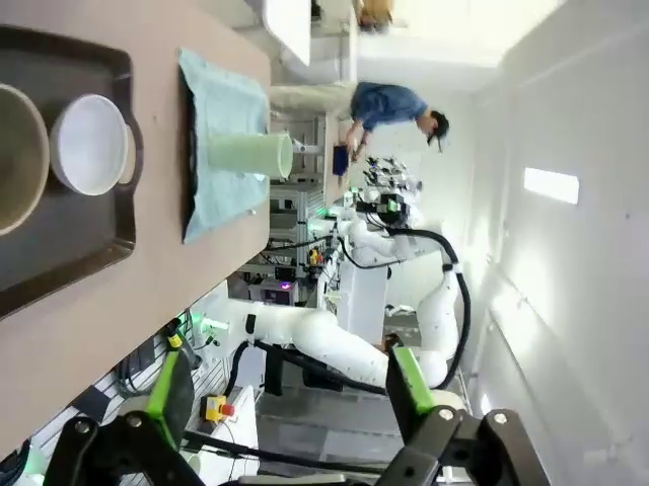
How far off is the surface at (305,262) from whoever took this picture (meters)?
Approximately 2.66 m
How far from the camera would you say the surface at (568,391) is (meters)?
Approximately 2.32 m
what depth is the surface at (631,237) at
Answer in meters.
Approximately 1.83 m
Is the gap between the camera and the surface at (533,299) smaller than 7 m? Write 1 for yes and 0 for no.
1
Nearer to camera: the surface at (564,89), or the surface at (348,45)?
The surface at (564,89)
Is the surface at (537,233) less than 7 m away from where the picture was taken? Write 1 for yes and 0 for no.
1
